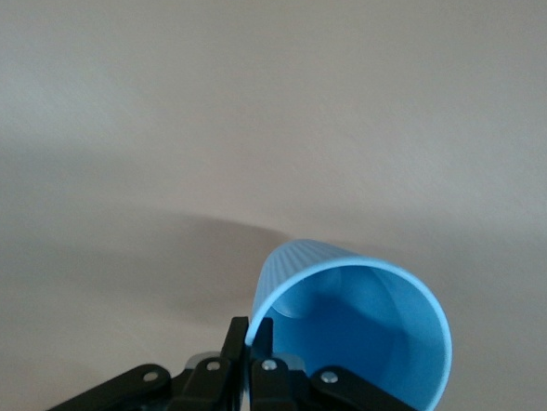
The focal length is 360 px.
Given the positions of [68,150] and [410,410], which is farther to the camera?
[68,150]

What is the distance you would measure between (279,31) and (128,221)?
0.173 m

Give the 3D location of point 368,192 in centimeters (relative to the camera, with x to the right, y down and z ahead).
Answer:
(7.2, -1.0, 27.2)

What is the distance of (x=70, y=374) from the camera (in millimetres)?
270

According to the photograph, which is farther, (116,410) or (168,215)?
(168,215)

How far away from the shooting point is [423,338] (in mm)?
152

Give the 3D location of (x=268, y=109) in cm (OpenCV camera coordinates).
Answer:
(-0.3, -6.9, 26.1)

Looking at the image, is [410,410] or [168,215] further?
[168,215]

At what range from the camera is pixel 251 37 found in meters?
0.254

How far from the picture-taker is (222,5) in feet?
0.822

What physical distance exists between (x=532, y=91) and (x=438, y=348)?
0.231 m

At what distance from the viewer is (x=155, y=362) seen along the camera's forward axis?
0.274 meters

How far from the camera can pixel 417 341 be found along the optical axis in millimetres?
156

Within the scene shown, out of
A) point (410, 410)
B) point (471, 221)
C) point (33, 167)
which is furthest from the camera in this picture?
point (471, 221)

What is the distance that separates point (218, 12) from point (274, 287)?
0.678 ft

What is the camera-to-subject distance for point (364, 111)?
266 millimetres

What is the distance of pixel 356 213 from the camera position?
0.273 meters

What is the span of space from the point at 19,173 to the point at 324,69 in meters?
0.228

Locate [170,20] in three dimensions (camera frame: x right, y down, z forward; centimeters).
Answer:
(-7.1, -12.6, 24.9)

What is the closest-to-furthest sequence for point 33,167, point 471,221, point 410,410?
1. point 410,410
2. point 33,167
3. point 471,221

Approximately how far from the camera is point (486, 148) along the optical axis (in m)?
0.273

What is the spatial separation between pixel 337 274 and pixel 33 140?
0.230 metres

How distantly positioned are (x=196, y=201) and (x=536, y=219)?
26.6 centimetres
